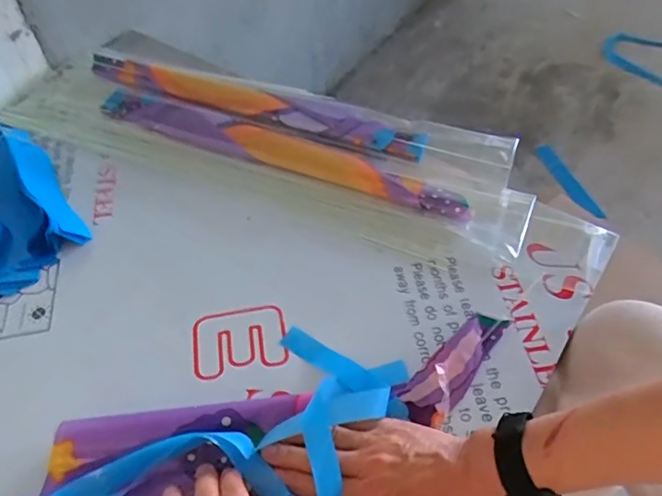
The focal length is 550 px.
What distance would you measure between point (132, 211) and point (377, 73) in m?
0.99

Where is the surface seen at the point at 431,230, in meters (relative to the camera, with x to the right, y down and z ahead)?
(0.111, -0.019, 0.604)

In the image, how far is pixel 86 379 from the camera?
0.55 meters

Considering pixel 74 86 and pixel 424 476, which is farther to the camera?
pixel 74 86

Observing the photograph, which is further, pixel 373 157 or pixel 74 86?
pixel 74 86

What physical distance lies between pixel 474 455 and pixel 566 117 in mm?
1138

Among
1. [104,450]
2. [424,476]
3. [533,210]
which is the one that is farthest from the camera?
[533,210]

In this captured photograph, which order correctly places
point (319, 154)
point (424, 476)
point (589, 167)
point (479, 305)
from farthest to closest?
point (589, 167)
point (319, 154)
point (479, 305)
point (424, 476)

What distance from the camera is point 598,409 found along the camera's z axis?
0.36 m

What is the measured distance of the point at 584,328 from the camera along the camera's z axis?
0.51 meters

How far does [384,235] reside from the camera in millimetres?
605

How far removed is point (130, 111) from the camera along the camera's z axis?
0.75 meters

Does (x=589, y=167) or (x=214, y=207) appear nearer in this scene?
(x=214, y=207)

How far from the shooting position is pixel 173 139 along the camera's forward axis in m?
0.72

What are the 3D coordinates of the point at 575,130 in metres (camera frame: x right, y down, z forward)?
(0.575, -0.275, 1.287)

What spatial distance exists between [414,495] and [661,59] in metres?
1.44

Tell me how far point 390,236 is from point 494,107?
888 millimetres

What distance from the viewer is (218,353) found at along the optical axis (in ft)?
1.77

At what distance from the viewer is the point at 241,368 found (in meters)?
0.53

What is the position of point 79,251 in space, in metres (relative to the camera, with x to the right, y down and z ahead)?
(-0.286, 0.004, 0.625)

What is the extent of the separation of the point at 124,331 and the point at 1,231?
0.20 meters

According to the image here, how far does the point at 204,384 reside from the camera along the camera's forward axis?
52.6 centimetres

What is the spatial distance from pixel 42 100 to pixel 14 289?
1.089 feet
